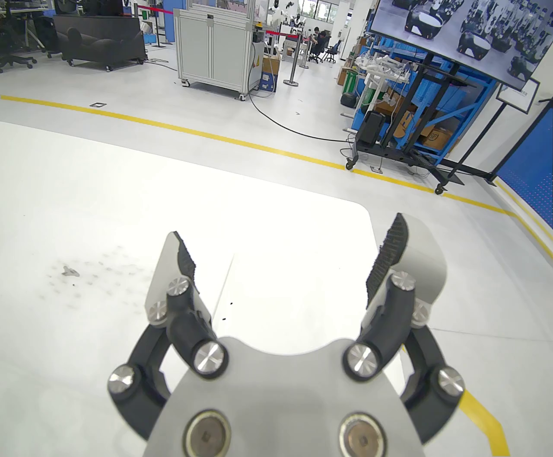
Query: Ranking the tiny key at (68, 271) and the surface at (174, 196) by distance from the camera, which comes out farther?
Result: The surface at (174, 196)
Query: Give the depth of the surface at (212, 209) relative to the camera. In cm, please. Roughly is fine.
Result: Approximately 36 centimetres
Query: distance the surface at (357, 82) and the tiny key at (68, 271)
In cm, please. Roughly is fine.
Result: Approximately 493 centimetres
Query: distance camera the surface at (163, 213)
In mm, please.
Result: Approximately 328 millimetres
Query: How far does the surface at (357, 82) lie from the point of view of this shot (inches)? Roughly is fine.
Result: Approximately 157 inches
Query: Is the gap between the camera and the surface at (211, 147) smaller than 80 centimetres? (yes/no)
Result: No
